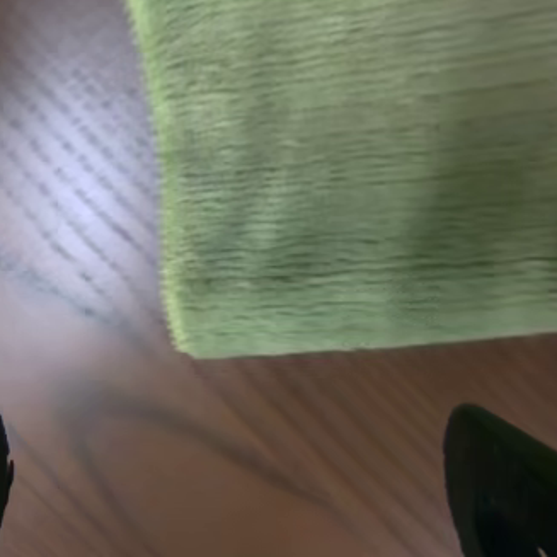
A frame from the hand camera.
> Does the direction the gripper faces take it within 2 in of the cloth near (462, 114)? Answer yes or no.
No
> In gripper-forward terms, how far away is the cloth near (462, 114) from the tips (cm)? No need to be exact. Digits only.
7
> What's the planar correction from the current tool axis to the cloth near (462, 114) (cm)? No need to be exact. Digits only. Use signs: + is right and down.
6, -4
